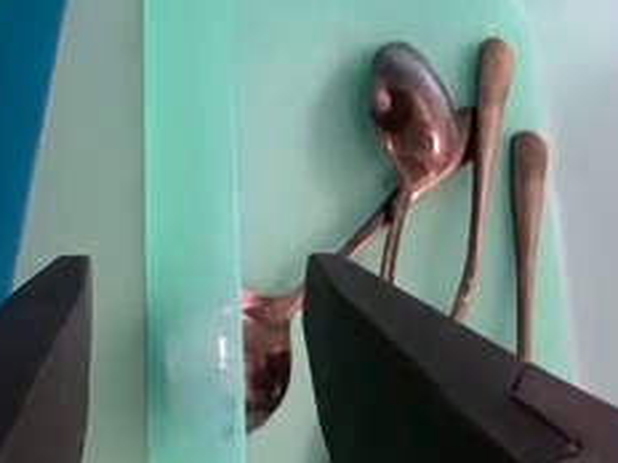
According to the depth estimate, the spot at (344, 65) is 12.3 in from the camera.
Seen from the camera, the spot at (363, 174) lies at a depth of 12.1 in.
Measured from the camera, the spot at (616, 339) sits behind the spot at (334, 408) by 9.9 in.
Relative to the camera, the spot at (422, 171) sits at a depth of 12.3 in.
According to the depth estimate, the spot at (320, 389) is 4.1 in from the camera.
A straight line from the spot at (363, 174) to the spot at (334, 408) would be 8.4 in long.
